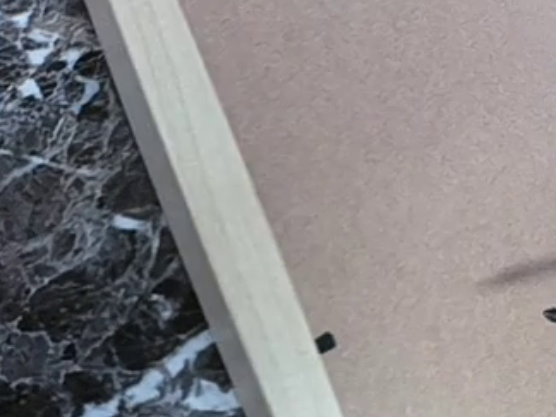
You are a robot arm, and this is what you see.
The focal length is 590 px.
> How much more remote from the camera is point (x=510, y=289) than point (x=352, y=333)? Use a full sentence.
The distance from the camera to point (x=510, y=289) exceeds that to point (x=352, y=333) by 2.6cm.
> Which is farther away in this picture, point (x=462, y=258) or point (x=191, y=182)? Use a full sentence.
Checking point (x=462, y=258) against point (x=191, y=182), the farther from the camera turns out to be point (x=462, y=258).
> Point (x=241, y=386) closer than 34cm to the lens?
Yes.
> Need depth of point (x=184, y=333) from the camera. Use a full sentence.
The camera sees point (x=184, y=333) at a depth of 16.1cm.
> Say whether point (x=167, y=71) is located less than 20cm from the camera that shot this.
Yes.
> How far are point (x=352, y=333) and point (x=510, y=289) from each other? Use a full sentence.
Measured in 3D, the distance from point (x=352, y=333) to point (x=510, y=289) is 6.3cm.
